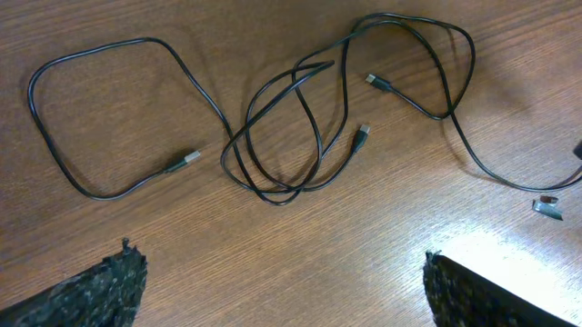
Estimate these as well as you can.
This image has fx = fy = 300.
Quick one: depth of the spot at [404, 14]?
=> 30.7 cm.
How far away does the spot at [245, 143] sit from the point where this was shot?
=> 26.5 cm.
Estimate depth: the spot at [413, 199].
=> 28.4 cm.
Depth reading at the spot at [189, 180]?
=> 25.3 cm.
